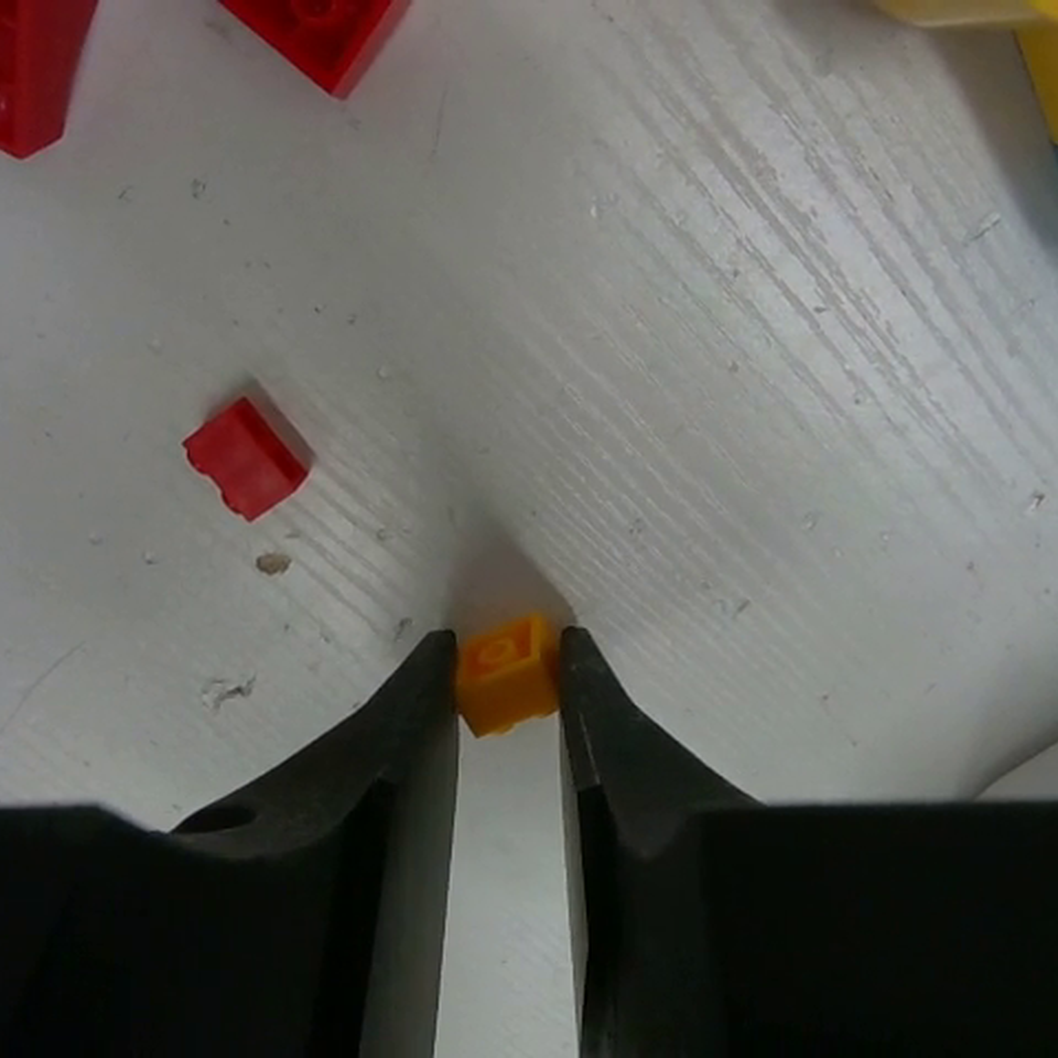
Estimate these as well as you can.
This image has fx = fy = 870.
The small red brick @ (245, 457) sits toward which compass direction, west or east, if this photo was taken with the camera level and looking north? west
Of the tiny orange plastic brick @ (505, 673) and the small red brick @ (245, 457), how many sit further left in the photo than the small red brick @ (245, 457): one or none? none
